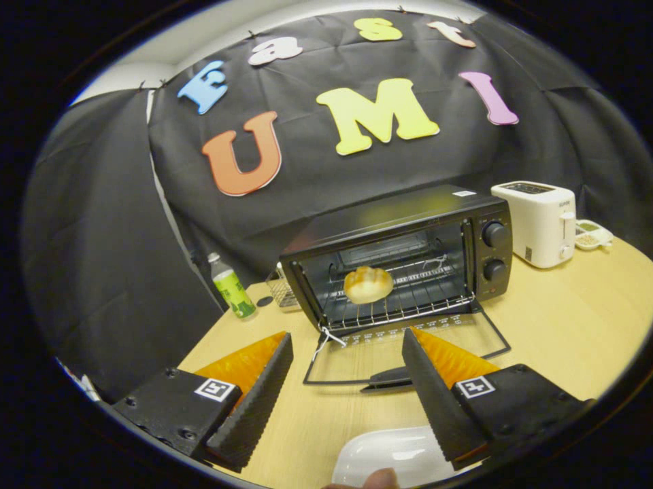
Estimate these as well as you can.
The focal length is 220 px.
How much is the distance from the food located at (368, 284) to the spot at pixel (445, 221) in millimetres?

about 145 mm

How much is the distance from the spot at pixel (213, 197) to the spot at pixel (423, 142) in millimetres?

about 751 mm

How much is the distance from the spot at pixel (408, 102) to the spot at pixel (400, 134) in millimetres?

about 156 mm

